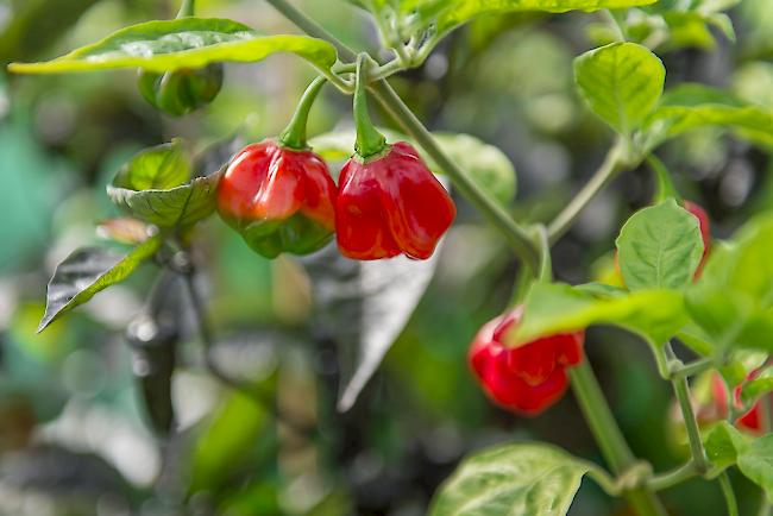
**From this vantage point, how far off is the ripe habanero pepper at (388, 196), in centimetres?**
49.2 cm

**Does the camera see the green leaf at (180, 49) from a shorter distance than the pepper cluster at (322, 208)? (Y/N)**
Y

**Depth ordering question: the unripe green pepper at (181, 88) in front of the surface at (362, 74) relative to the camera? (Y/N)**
N

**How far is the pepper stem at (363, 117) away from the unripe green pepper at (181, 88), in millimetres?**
90 mm

